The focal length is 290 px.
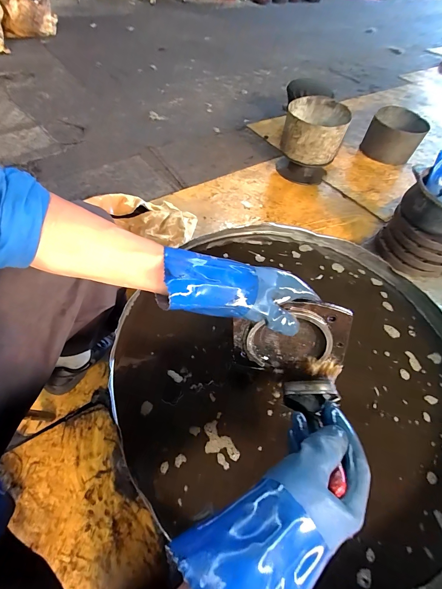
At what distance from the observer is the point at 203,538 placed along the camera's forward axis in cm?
23.5

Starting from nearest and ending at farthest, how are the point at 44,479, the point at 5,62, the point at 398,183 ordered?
the point at 44,479 → the point at 398,183 → the point at 5,62

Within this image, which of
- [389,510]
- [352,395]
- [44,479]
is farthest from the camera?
[44,479]

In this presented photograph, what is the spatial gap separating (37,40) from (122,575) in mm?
2845

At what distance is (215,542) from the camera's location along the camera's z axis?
23.1 centimetres

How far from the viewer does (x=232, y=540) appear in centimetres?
23.2

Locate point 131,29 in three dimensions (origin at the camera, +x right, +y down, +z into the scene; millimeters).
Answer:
(-687, -2019, 2024)

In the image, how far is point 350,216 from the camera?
131.0 cm

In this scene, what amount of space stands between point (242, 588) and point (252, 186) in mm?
1383

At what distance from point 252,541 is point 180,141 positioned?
1.652 metres

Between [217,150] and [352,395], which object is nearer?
[352,395]

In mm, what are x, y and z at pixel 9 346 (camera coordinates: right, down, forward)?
(-307, 75, 398)

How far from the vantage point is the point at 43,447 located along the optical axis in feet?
2.294

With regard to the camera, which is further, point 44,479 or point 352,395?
point 44,479

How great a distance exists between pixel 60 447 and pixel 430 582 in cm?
72.2

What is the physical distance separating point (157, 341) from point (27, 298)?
23.1cm

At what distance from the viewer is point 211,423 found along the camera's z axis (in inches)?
16.45

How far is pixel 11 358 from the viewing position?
40.4 cm

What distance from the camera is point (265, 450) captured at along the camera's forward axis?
408 millimetres

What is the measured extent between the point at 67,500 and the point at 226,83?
7.578ft

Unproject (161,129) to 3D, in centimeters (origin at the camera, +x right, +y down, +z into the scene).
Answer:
(-34.2, -93.5, 154.8)

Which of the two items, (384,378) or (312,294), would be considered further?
(384,378)

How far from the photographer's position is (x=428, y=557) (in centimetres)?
37.1
